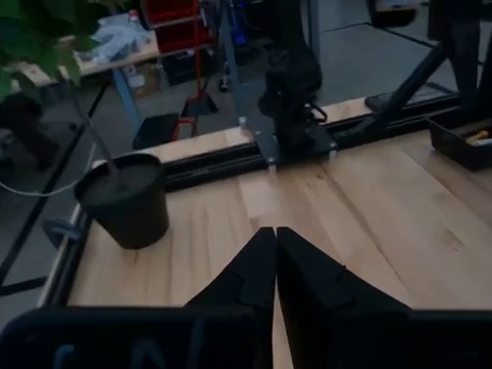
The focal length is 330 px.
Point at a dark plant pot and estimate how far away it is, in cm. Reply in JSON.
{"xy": [128, 209], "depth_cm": 41.9}
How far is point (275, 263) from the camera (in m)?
0.079
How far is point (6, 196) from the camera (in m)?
2.396
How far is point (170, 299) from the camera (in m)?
0.391
